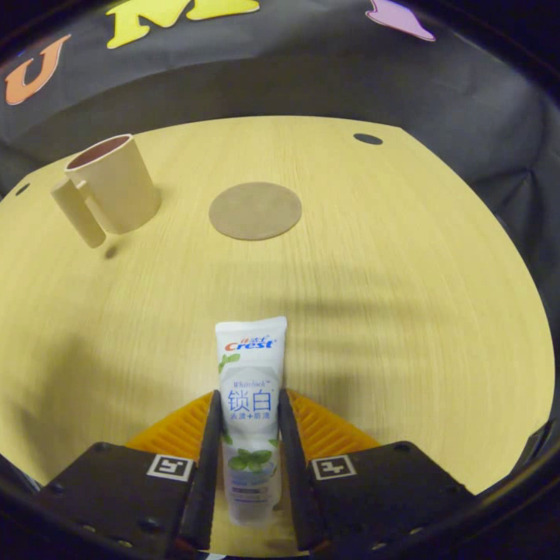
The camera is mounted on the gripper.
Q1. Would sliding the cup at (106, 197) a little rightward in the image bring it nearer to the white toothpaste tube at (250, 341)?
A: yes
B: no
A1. A

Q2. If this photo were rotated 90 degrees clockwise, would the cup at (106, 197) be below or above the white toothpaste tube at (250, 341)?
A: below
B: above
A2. B

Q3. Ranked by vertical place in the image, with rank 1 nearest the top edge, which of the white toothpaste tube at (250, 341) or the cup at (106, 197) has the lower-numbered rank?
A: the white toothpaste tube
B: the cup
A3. B

